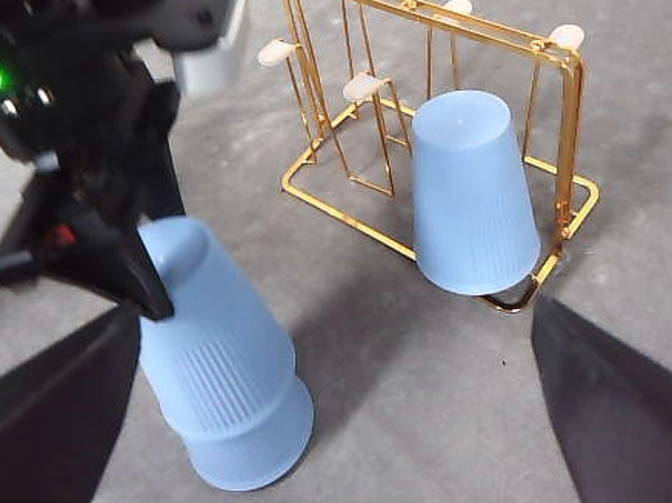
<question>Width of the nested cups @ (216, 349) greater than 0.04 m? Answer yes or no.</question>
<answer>Yes</answer>
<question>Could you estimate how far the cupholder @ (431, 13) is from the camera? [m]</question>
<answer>About 0.433 m</answer>
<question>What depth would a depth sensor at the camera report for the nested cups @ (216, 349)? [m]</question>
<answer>About 0.355 m</answer>
